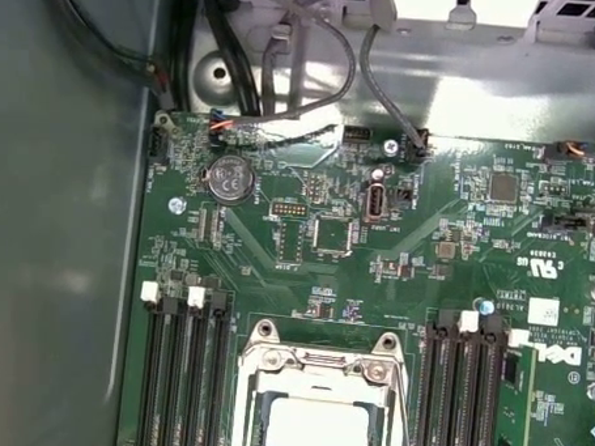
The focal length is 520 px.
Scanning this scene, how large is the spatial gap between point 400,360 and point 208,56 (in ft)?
0.569

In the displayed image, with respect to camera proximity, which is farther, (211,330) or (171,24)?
(171,24)

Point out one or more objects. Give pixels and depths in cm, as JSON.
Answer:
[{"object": "thin silver windowed cpu cover", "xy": [251, 404], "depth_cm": 22.2}, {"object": "small flat silver-grey square cpu", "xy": [313, 432], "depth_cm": 21.7}]

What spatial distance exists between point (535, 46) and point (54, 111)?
219mm

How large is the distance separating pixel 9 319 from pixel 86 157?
2.63 inches

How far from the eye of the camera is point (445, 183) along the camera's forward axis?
0.238 metres

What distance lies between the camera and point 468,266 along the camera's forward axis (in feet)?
0.765

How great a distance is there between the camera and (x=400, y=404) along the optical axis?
22.2 cm

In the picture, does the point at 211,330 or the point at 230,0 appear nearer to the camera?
the point at 211,330

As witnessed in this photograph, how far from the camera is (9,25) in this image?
133 mm

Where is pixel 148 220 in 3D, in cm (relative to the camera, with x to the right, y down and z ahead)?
(-6.9, -0.1, 23.9)

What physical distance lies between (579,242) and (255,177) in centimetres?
14.8

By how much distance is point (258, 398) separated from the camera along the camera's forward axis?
224 mm

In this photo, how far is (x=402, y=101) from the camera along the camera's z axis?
256 millimetres

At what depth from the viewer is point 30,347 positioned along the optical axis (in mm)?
155

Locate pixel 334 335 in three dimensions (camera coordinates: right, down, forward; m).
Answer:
(0.016, 0.051, 0.230)

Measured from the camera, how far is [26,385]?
0.507ft
